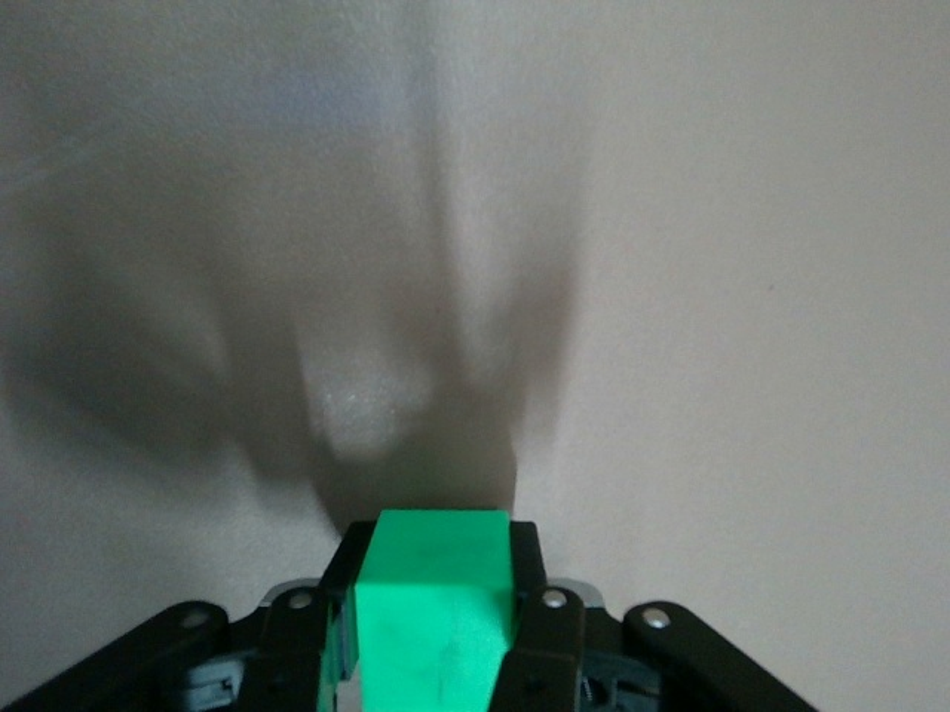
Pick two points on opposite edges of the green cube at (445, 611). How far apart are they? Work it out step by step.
Actual size: about 3.4 cm
Endpoints: (355, 611), (512, 611)
Size in the image = 512 - 355 = 157 px
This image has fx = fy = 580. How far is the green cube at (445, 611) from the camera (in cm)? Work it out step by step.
Depth = focal length * actual size / size in the image = 580 * 3.4 / 157 = 12.6 cm
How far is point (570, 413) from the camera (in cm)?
15.7
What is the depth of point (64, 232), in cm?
12.1
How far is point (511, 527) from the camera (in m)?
0.157
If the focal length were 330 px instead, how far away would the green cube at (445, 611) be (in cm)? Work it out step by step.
Depth = focal length * actual size / size in the image = 330 * 3.4 / 157 = 7.1 cm
